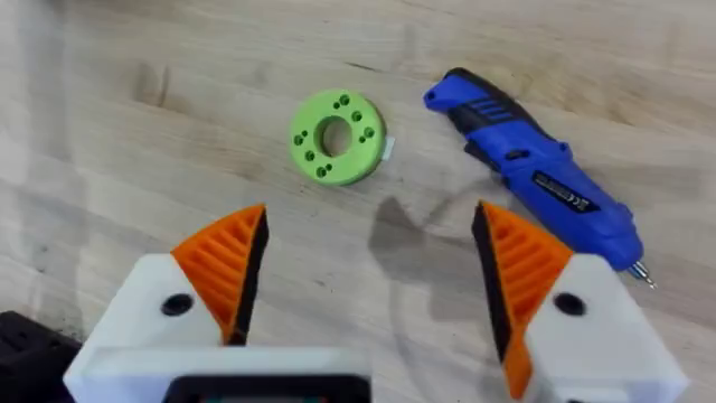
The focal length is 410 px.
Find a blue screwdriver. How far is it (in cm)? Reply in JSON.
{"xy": [590, 222], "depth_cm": 29.7}
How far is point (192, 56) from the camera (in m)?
0.441
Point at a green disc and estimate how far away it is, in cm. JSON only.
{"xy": [333, 104], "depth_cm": 37.7}
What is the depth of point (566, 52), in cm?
34.5
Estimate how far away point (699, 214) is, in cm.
31.9
